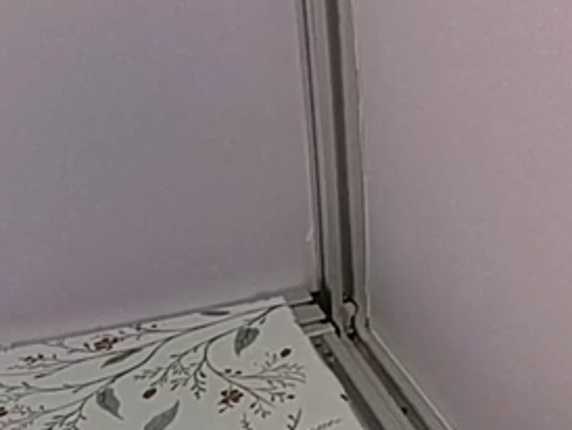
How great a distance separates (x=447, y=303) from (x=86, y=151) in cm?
25.3

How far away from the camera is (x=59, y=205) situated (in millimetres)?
469

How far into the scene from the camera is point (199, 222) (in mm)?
504

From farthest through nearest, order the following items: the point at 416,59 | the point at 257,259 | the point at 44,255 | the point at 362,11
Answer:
the point at 257,259 → the point at 44,255 → the point at 362,11 → the point at 416,59

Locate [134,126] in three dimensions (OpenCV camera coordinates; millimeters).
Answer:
(-101, -60, 468)

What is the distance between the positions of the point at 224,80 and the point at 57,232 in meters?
0.15

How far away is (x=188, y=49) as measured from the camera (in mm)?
462

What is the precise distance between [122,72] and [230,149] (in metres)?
0.09

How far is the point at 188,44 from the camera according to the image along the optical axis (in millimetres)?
461

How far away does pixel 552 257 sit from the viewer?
0.28 m

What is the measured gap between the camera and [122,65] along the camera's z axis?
452 mm

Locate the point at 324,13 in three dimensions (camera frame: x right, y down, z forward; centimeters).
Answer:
(2.6, -13.3, 45.9)

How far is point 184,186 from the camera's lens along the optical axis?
19.36 inches

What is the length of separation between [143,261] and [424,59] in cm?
24.8

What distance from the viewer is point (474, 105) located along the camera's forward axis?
1.069ft

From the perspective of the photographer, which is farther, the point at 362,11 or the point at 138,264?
the point at 138,264

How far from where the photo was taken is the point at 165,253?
0.50m

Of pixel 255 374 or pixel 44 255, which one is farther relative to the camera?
pixel 44 255

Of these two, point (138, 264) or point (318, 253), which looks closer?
point (138, 264)

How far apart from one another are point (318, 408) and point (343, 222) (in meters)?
0.17

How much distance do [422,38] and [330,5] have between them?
112mm

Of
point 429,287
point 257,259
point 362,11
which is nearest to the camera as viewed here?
point 429,287

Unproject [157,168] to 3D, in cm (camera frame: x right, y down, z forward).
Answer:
(-8.8, -3.3, 48.2)
